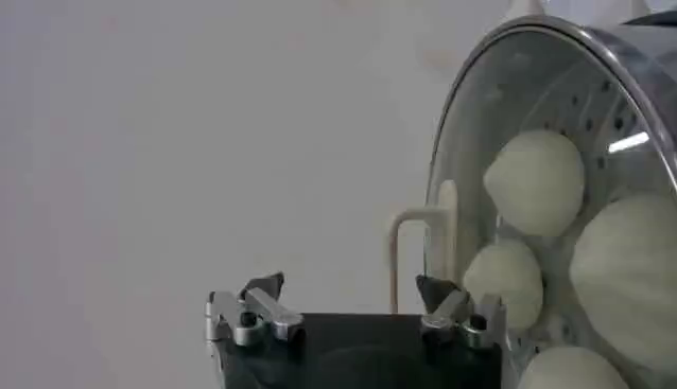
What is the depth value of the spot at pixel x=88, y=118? Along the camera's viewing axis, the spot at pixel x=88, y=118 is 0.569 metres out.
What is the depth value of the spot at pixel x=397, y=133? Along the camera's viewing axis, the spot at pixel x=397, y=133 is 0.574 metres out.
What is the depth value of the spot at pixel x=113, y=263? Along the camera's viewing axis, the spot at pixel x=113, y=263 is 0.540 metres out.
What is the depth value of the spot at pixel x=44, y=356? Along the camera's viewing axis, the spot at pixel x=44, y=356 is 0.520 metres out.
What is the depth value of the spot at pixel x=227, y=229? Along the camera's viewing axis, the spot at pixel x=227, y=229 is 0.551 metres out.
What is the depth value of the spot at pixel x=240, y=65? Along the camera's viewing axis, the spot at pixel x=240, y=65 is 0.594 metres out.
